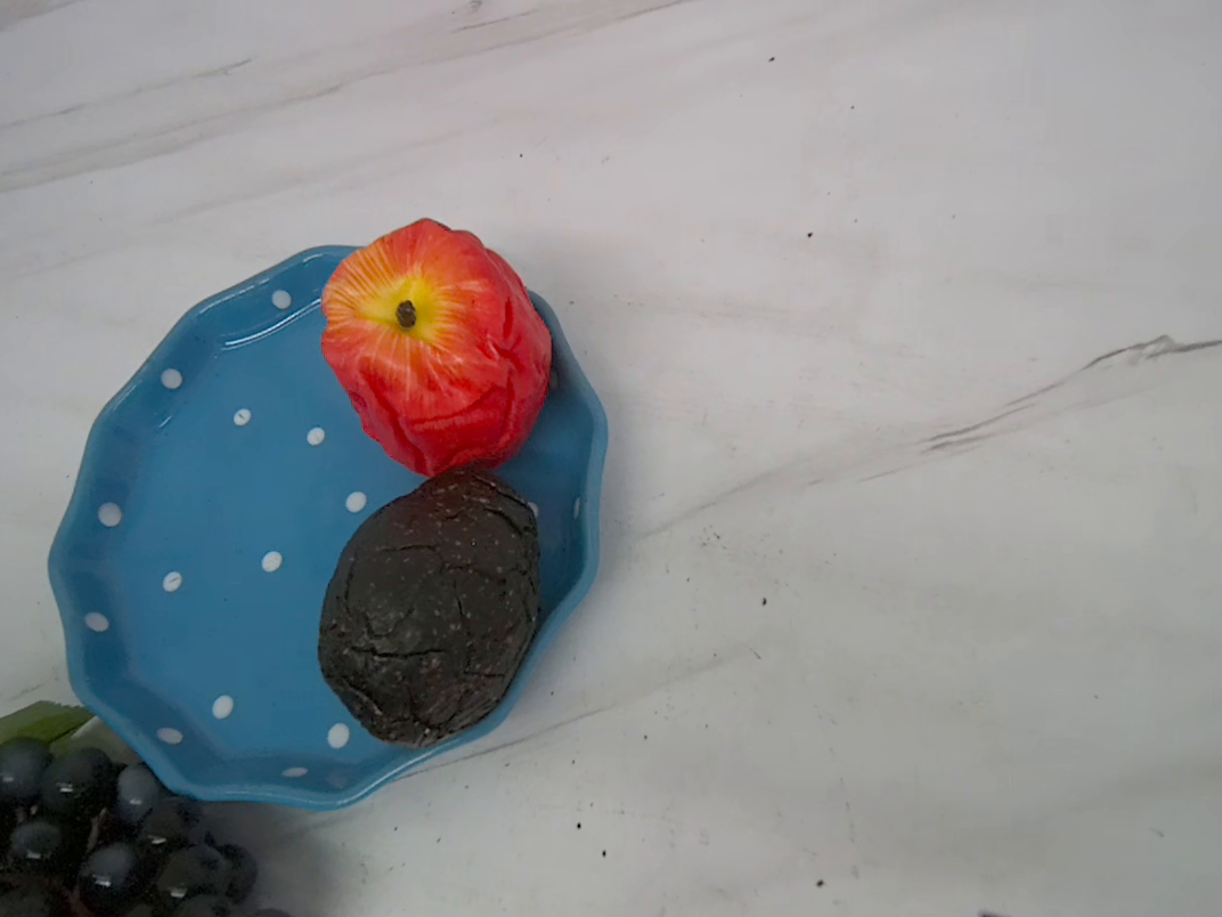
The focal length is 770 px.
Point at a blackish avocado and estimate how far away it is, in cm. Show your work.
Pixel: (428, 626)
Opposite edges: (376, 737), (489, 473)
Size in the image = √((489 - 376)² + (737 - 473)²) = 287 px
Actual size ≈ 7.7 cm
Distance from the camera = focal length × actual size / size in the image = 770 × 7.7 / 287 = 20.7 cm
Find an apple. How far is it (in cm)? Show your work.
Pixel: (434, 332)
Opposite edges: (351, 400), (529, 301)
Size in the image = √((529 - 351)² + (400 - 301)²) = 204 px
Actual size ≈ 5.9 cm
Distance from the camera = focal length × actual size / size in the image = 770 × 5.9 / 204 = 22.3 cm
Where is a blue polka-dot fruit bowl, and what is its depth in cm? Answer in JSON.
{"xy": [237, 475], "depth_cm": 28.6}
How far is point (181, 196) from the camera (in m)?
0.354
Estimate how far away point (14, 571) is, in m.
0.295
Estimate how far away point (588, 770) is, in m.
0.245
